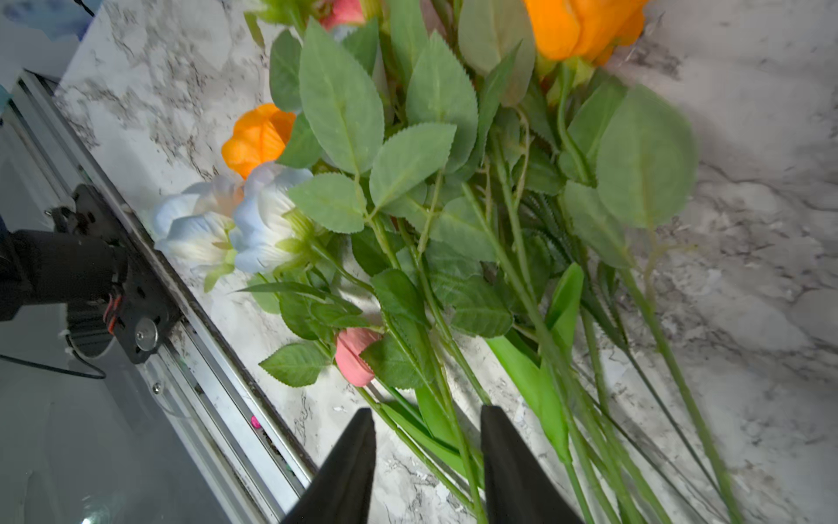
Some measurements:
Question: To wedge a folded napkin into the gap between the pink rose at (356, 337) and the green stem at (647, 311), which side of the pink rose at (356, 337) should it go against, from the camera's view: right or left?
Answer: right

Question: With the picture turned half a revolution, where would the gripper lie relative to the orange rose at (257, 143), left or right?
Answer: left

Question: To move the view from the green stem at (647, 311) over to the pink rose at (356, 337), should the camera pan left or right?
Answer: left

